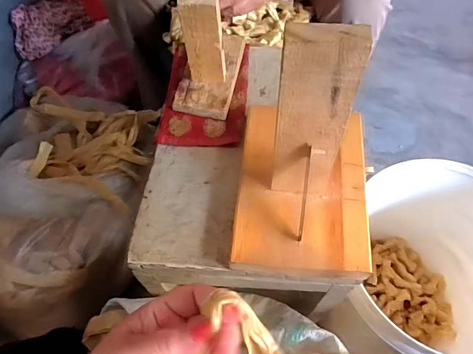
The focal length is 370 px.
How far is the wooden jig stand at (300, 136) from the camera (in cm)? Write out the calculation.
Edge pixels: (316, 24), (300, 275)
Physical span ≈ 21.9 cm
Apparent span = √((316 - 300)² + (275 - 24)²) = 252 px
Depth = focal length × physical span / apparent span = 370 × 21.9 / 252 = 32.2 cm
